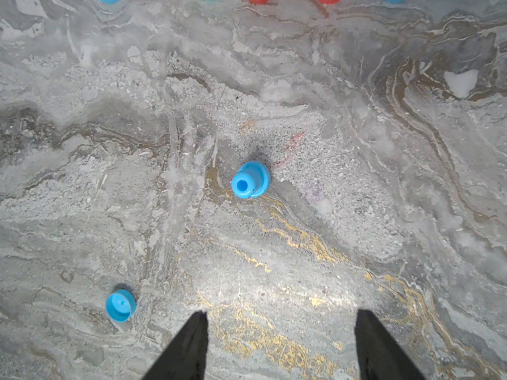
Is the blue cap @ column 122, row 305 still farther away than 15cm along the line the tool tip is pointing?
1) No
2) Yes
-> 1) No
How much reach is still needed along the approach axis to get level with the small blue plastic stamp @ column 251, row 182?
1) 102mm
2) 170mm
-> 1) 102mm
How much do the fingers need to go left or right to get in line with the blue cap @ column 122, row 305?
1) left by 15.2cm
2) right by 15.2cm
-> 1) left by 15.2cm
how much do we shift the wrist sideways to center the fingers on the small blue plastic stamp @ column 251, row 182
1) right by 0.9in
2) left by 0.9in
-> 2) left by 0.9in
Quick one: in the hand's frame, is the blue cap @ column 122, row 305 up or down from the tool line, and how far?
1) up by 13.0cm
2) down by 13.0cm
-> 2) down by 13.0cm
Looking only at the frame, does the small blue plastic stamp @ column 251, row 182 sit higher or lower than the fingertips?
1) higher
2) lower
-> 1) higher
